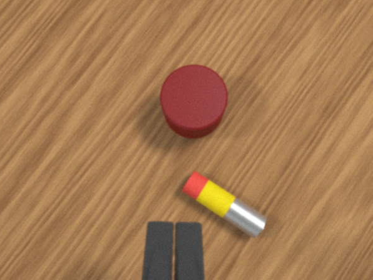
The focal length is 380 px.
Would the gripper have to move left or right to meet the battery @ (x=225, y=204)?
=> Right, judging by the image.
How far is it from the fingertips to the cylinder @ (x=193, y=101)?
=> 3.3in from the fingertips.
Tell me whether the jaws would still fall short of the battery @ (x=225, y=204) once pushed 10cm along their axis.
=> No.
